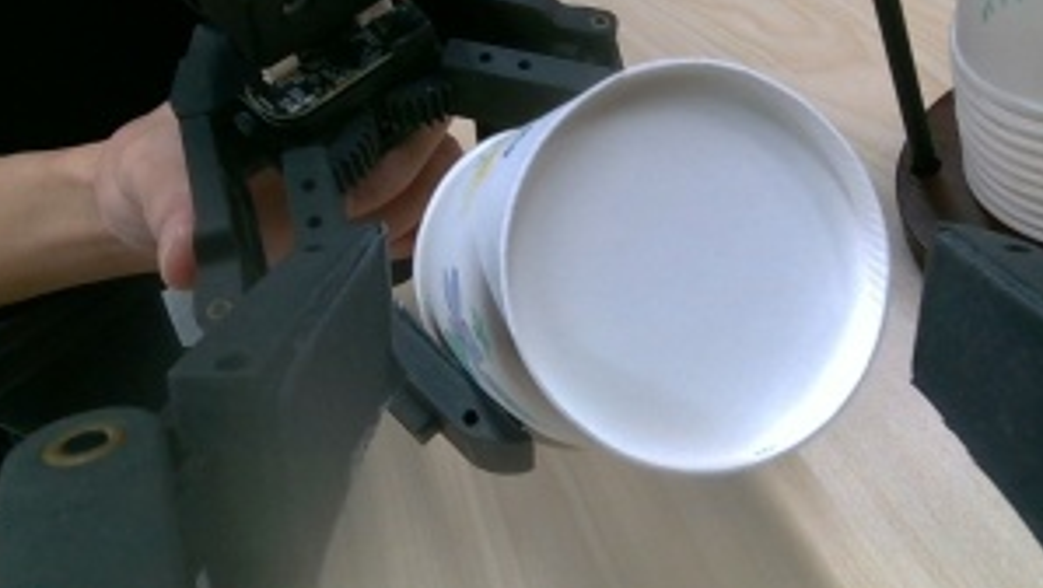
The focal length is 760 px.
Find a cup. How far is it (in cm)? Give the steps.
Position in the image: (652, 257)
Edges: (570, 101), (756, 462)
Span in the image = sqrt((756 - 570)**2 + (462 - 101)**2) = 406 px
Actual span ~ 5.2 cm
Distance = focal length * actual span / span in the image = 760 * 5.2 / 406 = 9.7 cm
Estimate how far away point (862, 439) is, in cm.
19.3
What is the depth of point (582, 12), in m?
0.20
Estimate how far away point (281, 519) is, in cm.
6.6
